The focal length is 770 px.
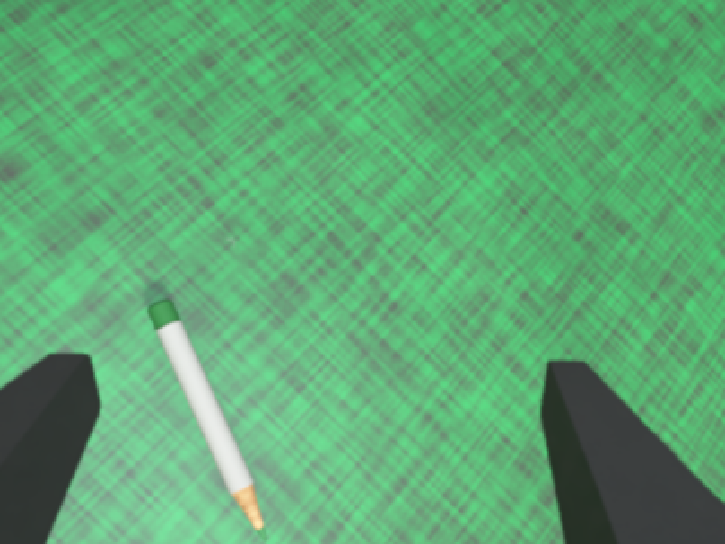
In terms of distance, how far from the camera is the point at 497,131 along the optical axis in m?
0.349

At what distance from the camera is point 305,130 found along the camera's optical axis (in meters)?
0.323

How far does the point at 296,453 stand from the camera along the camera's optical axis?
28.7cm

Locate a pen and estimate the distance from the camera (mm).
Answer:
[207,410], 274 mm

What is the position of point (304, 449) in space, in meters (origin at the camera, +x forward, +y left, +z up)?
(0.288, 0.022, -0.067)

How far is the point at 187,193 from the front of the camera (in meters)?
0.303

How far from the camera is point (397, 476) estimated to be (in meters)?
0.294

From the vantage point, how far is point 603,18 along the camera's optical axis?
383 millimetres

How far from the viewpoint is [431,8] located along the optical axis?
357 millimetres

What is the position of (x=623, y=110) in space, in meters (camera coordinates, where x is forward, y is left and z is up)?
(0.372, -0.128, 0.079)

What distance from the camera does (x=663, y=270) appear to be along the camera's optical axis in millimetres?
353
